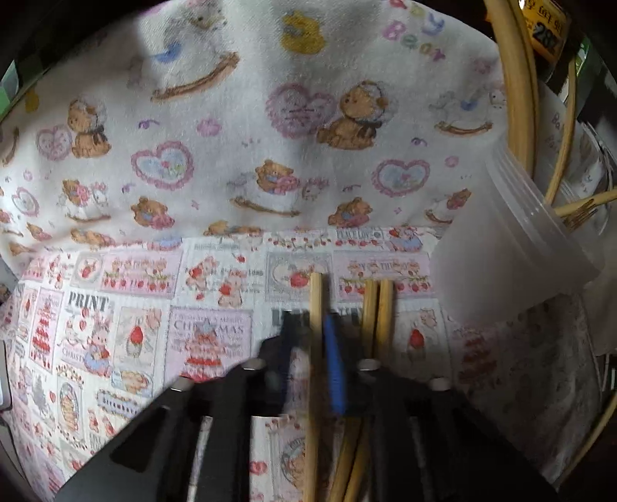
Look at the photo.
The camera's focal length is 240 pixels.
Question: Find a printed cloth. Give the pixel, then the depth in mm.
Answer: (115, 309), 123 millimetres

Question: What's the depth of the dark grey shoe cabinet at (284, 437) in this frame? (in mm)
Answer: dark grey shoe cabinet not visible

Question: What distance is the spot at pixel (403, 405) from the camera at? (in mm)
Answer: 58 millimetres

